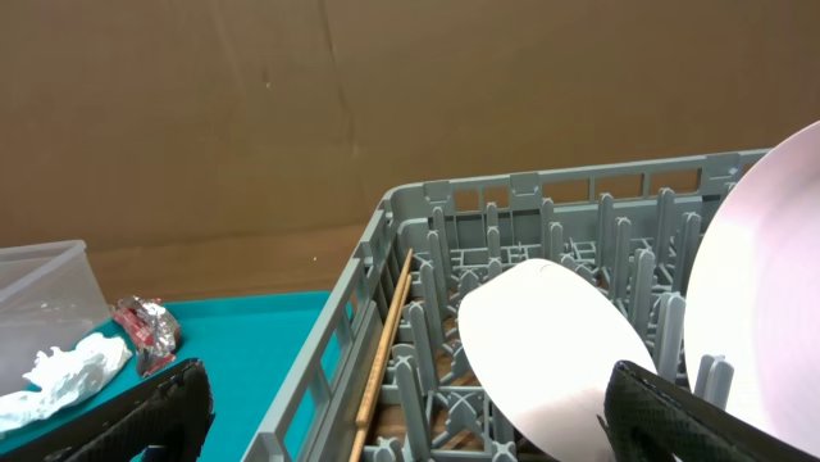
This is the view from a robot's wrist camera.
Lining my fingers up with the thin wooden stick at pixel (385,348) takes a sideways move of 0.7 inches left.
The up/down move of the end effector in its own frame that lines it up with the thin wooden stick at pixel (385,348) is 6.0 inches down.
